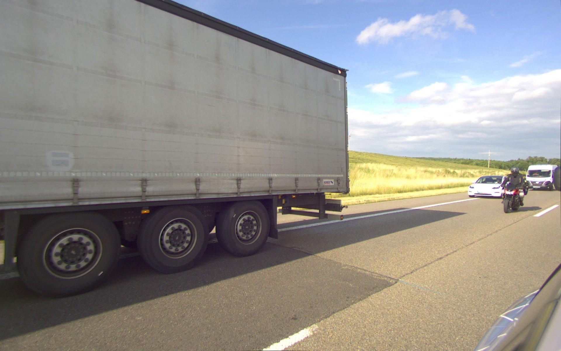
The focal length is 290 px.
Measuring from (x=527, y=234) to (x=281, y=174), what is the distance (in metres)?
6.27

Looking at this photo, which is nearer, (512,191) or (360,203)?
(512,191)

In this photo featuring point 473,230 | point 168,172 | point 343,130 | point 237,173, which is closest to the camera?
point 168,172

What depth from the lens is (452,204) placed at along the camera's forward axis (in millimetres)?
13981

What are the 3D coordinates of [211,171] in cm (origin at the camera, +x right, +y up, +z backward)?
(-105, 1, -468)

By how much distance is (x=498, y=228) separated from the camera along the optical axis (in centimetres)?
781

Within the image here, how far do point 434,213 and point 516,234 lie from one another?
12.2 ft

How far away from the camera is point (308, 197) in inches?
275

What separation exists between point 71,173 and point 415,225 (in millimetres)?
8182

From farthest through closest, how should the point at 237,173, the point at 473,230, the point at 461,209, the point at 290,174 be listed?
the point at 461,209, the point at 473,230, the point at 290,174, the point at 237,173

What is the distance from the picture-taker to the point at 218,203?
5.22 meters

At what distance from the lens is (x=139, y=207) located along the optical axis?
13.8ft

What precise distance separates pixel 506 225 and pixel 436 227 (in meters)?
2.03

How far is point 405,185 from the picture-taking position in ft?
85.4

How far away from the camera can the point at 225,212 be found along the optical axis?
17.3 feet

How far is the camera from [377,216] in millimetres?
10268

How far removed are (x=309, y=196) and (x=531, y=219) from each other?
788 cm

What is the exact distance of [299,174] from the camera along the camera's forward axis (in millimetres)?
5991

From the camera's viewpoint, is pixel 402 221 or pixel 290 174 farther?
pixel 402 221

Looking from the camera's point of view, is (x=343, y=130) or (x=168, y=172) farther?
(x=343, y=130)

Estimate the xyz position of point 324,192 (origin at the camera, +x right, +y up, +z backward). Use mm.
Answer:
(1193, -486, -7201)

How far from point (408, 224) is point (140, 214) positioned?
7.17 m

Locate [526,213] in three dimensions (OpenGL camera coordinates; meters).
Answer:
(9.29, -1.49, -10.77)
